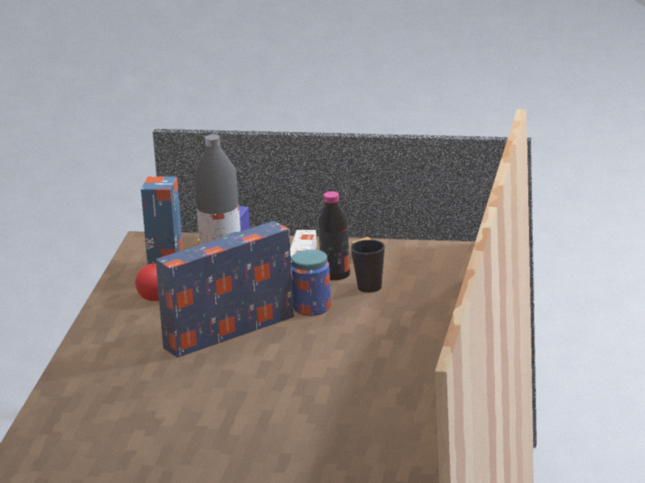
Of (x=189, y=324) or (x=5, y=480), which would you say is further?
(x=189, y=324)

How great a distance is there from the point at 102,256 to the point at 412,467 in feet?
8.706

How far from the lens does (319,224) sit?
17.560 ft

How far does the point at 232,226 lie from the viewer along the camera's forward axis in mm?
5374

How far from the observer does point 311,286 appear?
17.081 feet

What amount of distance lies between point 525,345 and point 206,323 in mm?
776

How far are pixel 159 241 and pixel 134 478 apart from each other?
86.9 cm

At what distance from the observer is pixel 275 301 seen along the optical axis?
5197mm

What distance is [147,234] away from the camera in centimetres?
542.3

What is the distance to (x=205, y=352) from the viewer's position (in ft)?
16.791

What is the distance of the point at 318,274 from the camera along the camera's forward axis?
204.77 inches

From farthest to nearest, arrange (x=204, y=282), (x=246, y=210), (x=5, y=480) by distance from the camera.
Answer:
1. (x=246, y=210)
2. (x=204, y=282)
3. (x=5, y=480)

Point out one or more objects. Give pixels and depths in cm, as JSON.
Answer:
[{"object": "box", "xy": [225, 288], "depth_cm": 511.3}, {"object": "jar", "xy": [310, 282], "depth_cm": 520.3}]

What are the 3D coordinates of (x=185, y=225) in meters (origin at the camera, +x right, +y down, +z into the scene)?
(-0.320, -0.037, 5.981)

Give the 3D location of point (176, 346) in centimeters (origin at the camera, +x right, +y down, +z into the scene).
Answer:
(-28.9, 20.9, 509.0)

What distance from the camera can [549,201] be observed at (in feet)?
24.117

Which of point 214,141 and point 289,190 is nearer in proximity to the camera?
point 214,141

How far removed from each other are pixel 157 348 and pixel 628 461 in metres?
1.369
